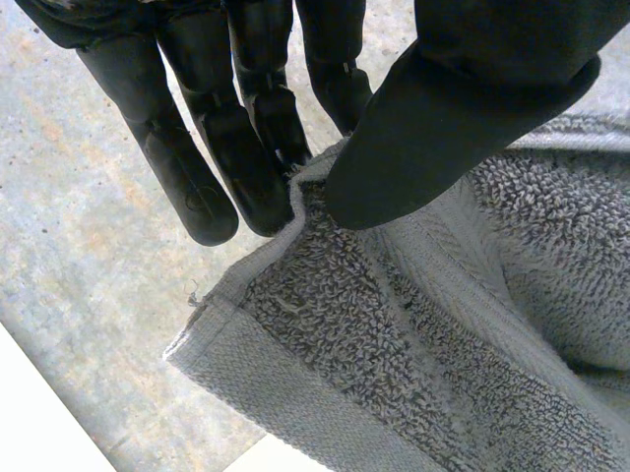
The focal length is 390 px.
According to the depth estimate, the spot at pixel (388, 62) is 70.3 cm from the camera.
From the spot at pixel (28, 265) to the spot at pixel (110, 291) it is 13.0 cm.
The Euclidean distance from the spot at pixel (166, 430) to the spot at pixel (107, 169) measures 42.5 cm.
